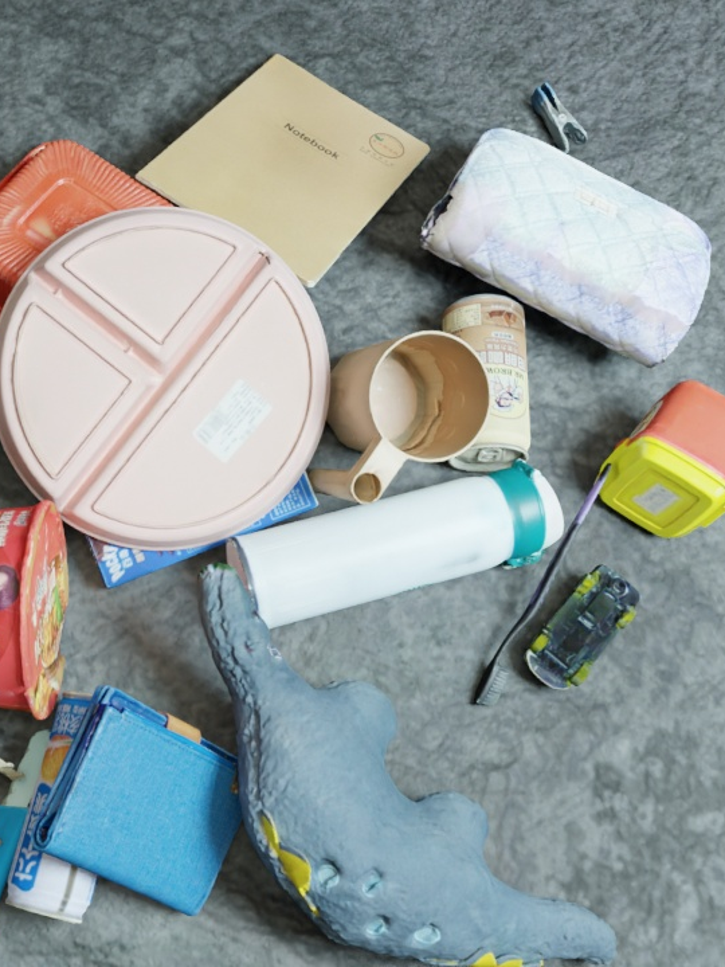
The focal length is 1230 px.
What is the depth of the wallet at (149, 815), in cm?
75.8
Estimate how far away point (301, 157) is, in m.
0.902
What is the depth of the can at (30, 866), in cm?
77.6
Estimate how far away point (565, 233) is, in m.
0.846
